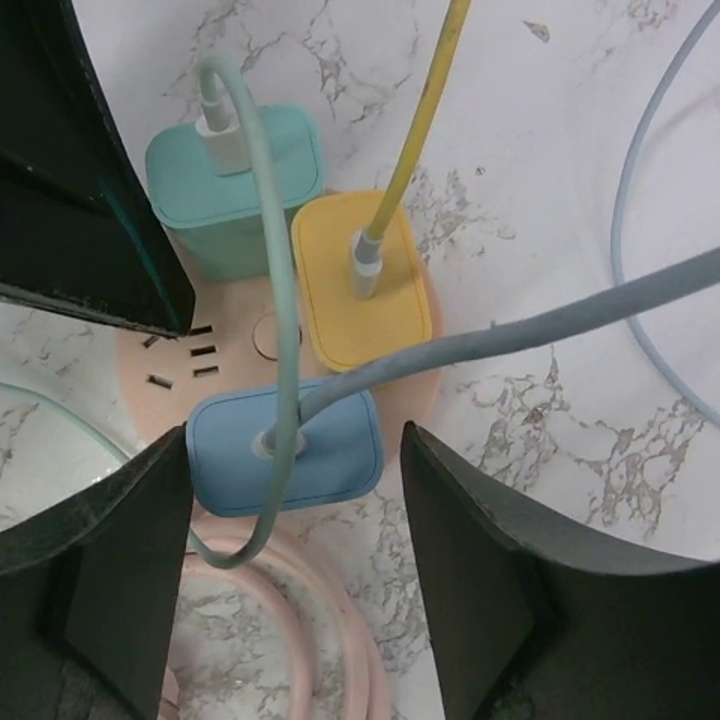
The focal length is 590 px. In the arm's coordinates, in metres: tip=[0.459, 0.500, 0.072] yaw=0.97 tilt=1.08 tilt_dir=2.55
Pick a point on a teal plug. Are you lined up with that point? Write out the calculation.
Teal plug: pixel (209, 209)
Going straight down, the gripper lands at: (297, 443)
Offset right in the image ≈ -0.020 m
Offset up in the image ≈ 0.053 m
Image right, in the arm's axes = (cos(yaw), sin(yaw)) = (cos(0.97), sin(0.97)) = (0.565, 0.825)
Image up, in the arm's axes = (-sin(yaw), cos(yaw)) = (-0.825, 0.565)
Move = offset right × image right + offset up × image up = -0.020 × (0.565, 0.825) + 0.053 × (-0.825, 0.565) = (-0.055, 0.013) m
Target = tip + move = (0.459, 0.500) + (-0.055, 0.013) = (0.404, 0.513) m
Distance to move = √((-0.055)² + 0.013²) = 0.057 m
Lined up (within 0.02 m)? 0.057 ≥ 0.02, so no
